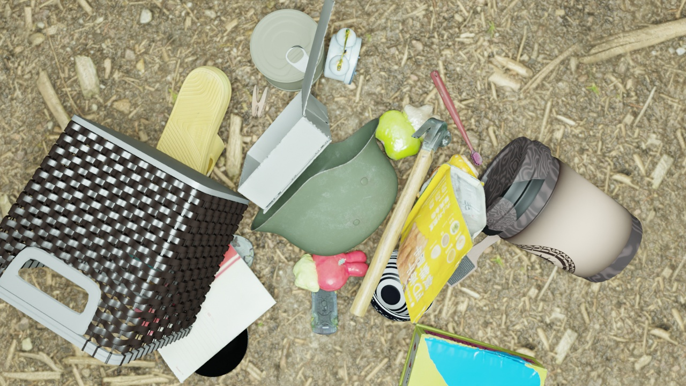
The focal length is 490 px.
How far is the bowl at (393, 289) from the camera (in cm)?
84.7
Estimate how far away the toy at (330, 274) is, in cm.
85.9
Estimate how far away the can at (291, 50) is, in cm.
87.5
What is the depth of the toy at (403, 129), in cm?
87.7
